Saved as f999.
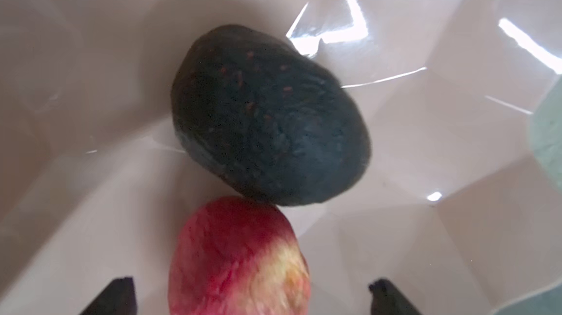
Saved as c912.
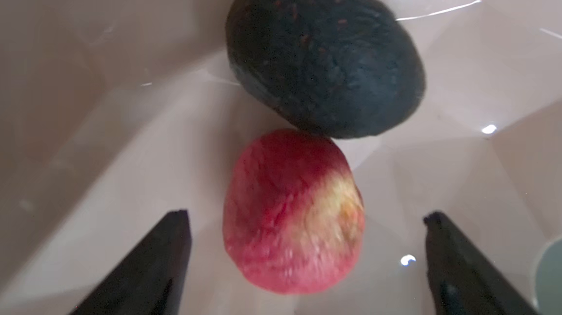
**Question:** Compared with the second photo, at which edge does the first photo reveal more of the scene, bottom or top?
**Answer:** Top

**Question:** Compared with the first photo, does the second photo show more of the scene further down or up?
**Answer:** Down

